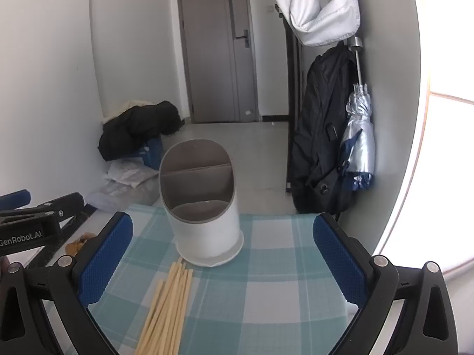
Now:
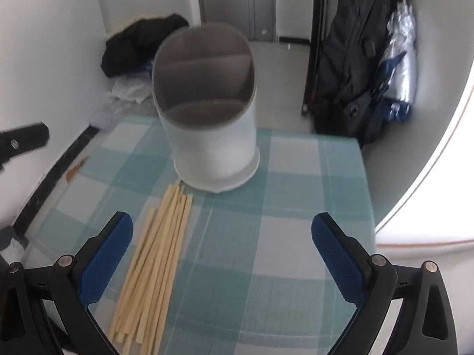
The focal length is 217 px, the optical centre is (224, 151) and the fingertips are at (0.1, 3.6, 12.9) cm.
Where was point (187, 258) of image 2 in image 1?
[191, 315]
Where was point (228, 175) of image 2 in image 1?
[220, 253]
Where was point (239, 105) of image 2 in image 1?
[224, 203]
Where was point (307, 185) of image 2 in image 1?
[283, 256]
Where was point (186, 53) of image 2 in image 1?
[184, 163]
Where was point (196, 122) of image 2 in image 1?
[194, 217]
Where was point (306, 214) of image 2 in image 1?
[282, 277]
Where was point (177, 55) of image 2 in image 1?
[176, 164]
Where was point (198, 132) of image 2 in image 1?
[195, 224]
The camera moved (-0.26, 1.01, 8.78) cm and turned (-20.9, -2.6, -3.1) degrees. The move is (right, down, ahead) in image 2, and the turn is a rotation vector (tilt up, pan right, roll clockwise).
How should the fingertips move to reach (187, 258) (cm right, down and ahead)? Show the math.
In image 1: (191, 315)
Lens distortion: too large to triangulate
Depth ≈ 20.7 cm
Right of the camera ≈ -4.0 cm
Down from the camera ≈ 11.4 cm
From the fingertips = (right, down, depth) − fingertips = (-4.0, 11.4, 20.7) − (0.1, 3.6, 12.9) = (-4.1, 7.8, 7.8) cm
If I closed now, would that point be between the fingertips? no
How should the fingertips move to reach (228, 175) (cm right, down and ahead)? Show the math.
In image 1: (220, 253)
Lens distortion: small
Without the rotation = (220, 253) rotated by (20.9, 2.6, 3.1) degrees = (227, 167)
Shift in y = 167 − 175 = -8 px, too small to triangulate
Depth ≈ 24.9 cm
Right of the camera = (x − centre x) × depth / focal length = (228 − 224) × 24.9 / 217 = 0.5 cm
Down from the camera = (y − centre y) × depth / focal length = (175 − 151) × 24.9 / 217 = 2.8 cm
From the fingertips = (right, down, depth) − fingertips = (0.5, 2.8, 24.9) − (0.1, 3.6, 12.9) = (0.4, -0.8, 12.0) cm
If I closed now, would that point be between the fingertips? no
